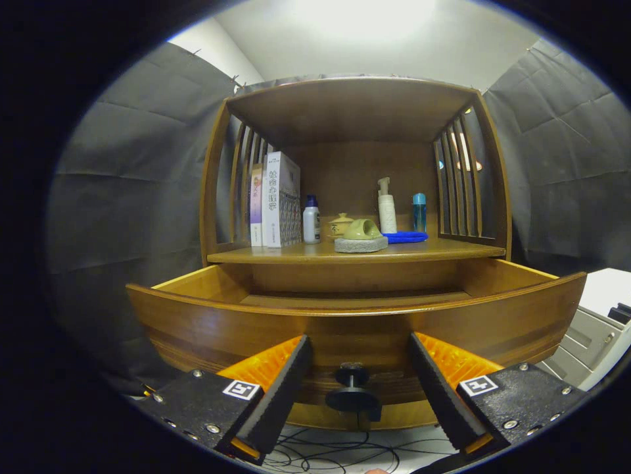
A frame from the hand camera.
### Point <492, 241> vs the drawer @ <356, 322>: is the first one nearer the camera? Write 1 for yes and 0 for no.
0

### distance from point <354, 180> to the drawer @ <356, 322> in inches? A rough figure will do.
23 inches

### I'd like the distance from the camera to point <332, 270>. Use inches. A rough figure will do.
19 inches

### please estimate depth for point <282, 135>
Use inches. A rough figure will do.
23 inches

